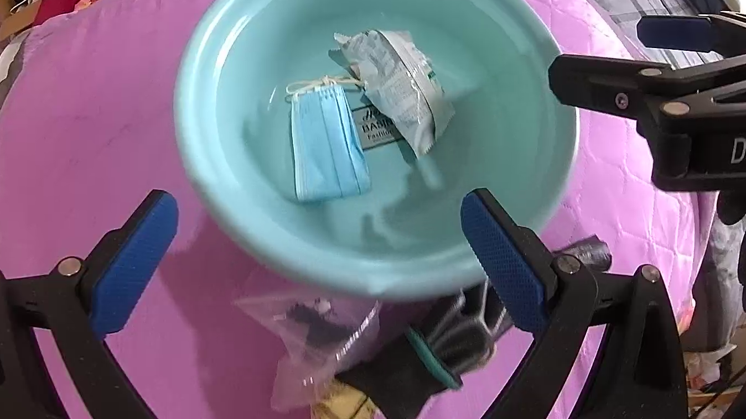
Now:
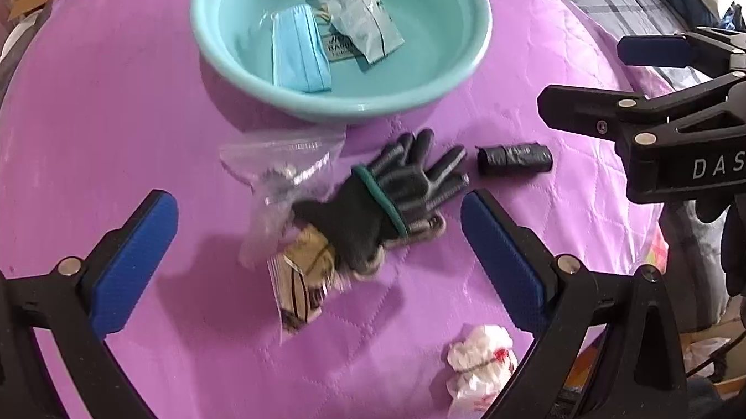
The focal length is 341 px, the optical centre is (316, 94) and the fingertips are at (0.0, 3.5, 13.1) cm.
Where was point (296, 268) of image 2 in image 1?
out of view
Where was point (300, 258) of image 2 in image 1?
[339, 410]
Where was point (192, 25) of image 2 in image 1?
[179, 137]
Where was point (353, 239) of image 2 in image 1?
[400, 408]
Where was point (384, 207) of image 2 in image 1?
[436, 374]
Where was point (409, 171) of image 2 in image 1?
[469, 323]
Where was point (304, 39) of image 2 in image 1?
[335, 135]
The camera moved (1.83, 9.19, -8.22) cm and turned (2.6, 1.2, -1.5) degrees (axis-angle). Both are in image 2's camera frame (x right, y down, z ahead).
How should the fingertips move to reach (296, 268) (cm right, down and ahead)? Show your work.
In image 1: out of view, so can't triangulate
Depth ≈ 20.1 cm
Right of the camera ≈ -1.3 cm
Down from the camera ≈ 11.3 cm
From the fingertips = (right, down, depth) - fingertips = (-1.3, 11.3, 20.1) - (0.0, 3.5, 13.1) = (-1.3, 7.8, 7.0) cm
Between the fingers? no
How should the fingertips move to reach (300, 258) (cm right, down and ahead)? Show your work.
In image 1: (339, 410)
Lens distortion: too large to triangulate
Depth ≈ 21.2 cm
Right of the camera ≈ -1.1 cm
Down from the camera ≈ 11.1 cm
From the fingertips = (right, down, depth) - fingertips = (-1.1, 11.1, 21.2) - (0.0, 3.5, 13.1) = (-1.1, 7.6, 8.1) cm
Between the fingers? no
